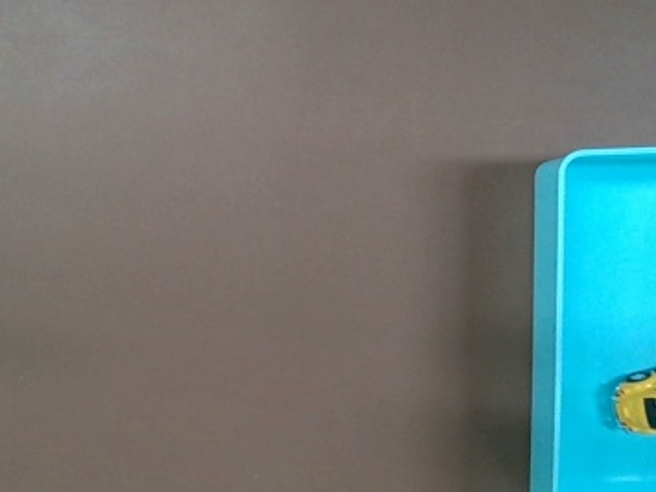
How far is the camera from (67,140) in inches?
22.33

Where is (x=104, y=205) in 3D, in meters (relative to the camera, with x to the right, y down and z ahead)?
(-0.182, -0.033, 0.573)

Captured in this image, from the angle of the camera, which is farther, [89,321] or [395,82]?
[89,321]

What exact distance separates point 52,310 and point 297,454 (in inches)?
9.36

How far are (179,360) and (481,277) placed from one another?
0.837ft

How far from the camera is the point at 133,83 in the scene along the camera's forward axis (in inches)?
22.01

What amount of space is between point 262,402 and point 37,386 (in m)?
0.19

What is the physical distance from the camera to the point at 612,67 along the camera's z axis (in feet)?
1.78

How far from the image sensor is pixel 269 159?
1.846ft

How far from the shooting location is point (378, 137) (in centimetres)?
55.7

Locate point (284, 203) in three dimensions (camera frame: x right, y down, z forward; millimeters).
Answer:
(-35, -33, 567)

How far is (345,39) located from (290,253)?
0.17 meters

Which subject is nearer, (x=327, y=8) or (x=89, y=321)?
(x=327, y=8)

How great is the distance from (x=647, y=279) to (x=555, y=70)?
0.582ft

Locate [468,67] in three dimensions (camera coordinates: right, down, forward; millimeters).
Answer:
(106, -136, 547)

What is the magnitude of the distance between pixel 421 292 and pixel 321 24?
22.2 centimetres

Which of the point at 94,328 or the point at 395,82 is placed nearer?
the point at 395,82

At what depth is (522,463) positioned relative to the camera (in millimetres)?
587

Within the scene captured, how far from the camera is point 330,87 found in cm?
55.4

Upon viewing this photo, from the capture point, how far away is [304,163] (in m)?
0.56

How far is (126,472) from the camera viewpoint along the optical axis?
603 mm
